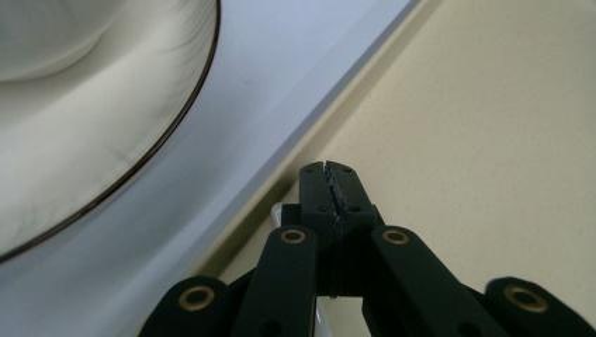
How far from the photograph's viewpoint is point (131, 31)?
12.7 cm

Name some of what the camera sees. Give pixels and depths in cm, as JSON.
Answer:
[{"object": "saucer", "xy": [78, 162], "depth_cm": 10.5}]

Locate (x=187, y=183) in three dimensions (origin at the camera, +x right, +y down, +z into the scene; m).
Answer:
(-0.043, 0.006, 0.119)

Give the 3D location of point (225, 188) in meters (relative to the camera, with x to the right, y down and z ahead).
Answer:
(-0.028, 0.008, 0.119)

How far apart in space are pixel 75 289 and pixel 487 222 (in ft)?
0.51

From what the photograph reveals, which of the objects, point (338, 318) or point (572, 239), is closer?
point (338, 318)

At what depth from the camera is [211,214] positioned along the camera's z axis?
0.376 ft

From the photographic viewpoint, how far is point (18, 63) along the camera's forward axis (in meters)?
0.08

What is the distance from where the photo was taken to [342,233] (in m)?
0.07

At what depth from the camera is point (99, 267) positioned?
0.344ft

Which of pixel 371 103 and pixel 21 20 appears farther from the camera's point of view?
pixel 371 103

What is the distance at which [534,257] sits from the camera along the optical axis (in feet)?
0.40

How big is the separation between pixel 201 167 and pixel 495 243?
122mm

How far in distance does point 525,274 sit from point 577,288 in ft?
0.07

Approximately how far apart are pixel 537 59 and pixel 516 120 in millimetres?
45

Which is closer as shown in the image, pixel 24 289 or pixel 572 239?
pixel 24 289

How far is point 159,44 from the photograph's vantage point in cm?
12.5

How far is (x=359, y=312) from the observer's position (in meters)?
0.10
